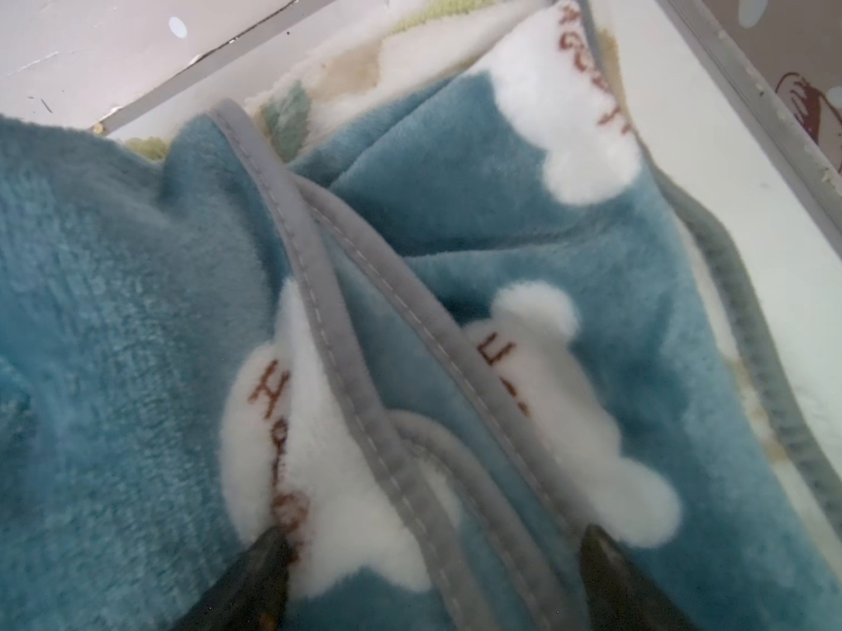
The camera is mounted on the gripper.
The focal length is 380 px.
can u tell if the blue cloud-patterned blanket at 94,290 is left or right of gripper
Tell me briefly.
Looks like left.
Along the gripper's forward direction, how far do the fingertips have left to the blue cloud-patterned blanket at 94,290? Tell me briefly.
Roughly 1 centimetre.
